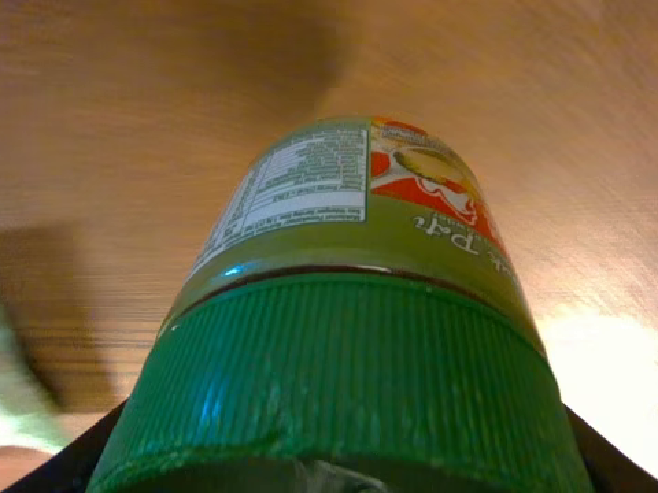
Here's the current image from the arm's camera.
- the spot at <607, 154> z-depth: 17.5 cm
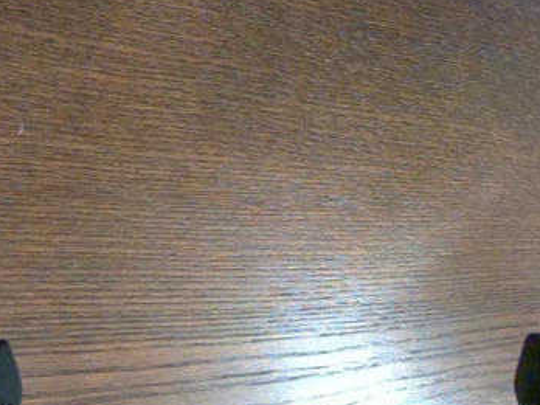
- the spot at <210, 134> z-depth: 15.7 cm
